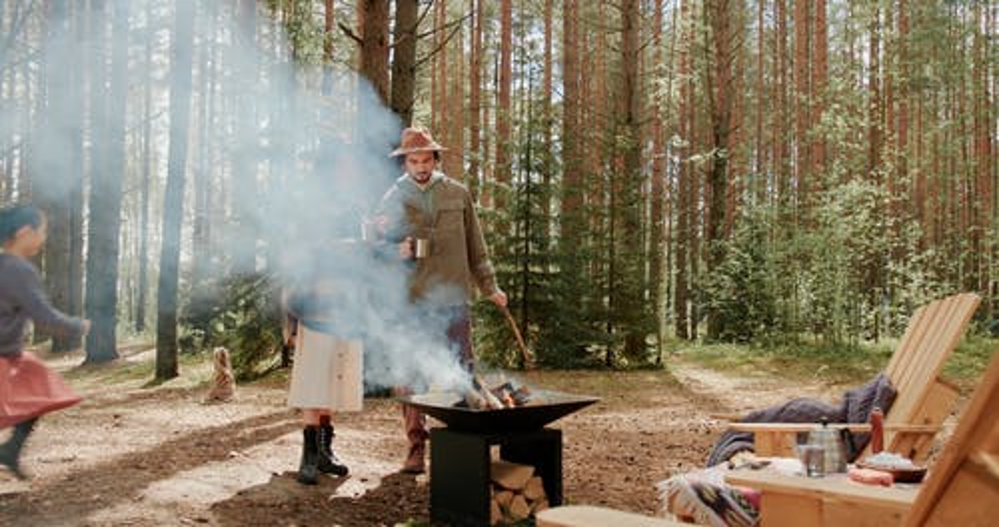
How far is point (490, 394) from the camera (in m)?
4.520
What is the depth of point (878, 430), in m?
3.545
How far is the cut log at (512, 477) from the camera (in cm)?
438.7
